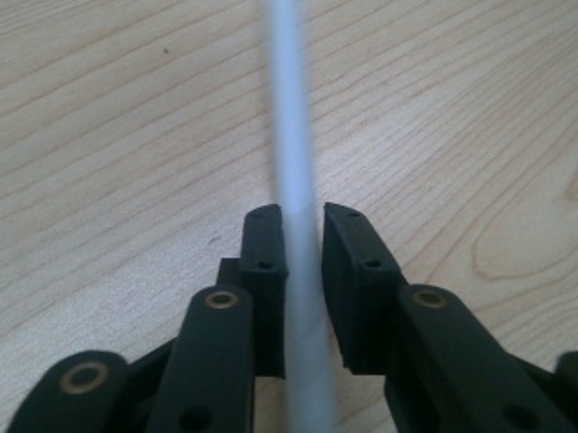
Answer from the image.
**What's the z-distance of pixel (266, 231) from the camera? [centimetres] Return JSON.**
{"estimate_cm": 8.8}

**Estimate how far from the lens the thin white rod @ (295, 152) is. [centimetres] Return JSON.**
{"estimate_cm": 12.4}

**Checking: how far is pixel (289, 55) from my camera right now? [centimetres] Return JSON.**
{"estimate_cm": 13.6}

